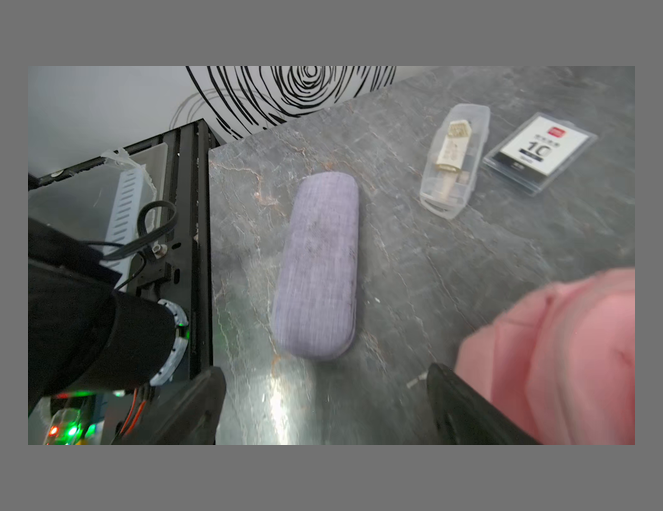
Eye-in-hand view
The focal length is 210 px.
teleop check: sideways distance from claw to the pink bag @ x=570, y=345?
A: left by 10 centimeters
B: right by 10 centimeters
B
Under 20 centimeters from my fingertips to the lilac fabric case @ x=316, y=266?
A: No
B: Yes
B
